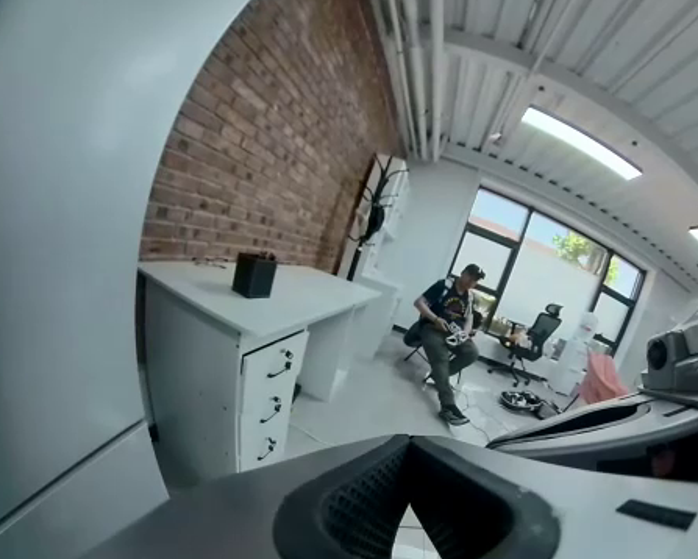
The spot at pixel <601, 245> is less than 5 meters from camera, true? Answer yes or no.
=> yes
Is the spot at pixel <388, 475> less than 0.04 meters away from where the picture was taken? Answer yes or no.
=> no
Would you say the spot at pixel <347, 484> lies more than 0.13 meters from where the camera is? Answer yes or no.
=> no
How far is it from the spot at pixel <480, 135> over to the spot at pixel <572, 272>? Report lengths in m.
=> 2.48 meters
Guess how far the spot at pixel <480, 135> is from the lens. Report lengths in m.
=> 2.49 meters
What's the camera depth reading for the spot at pixel <572, 272>? Report lengths in m.
=> 2.65 meters
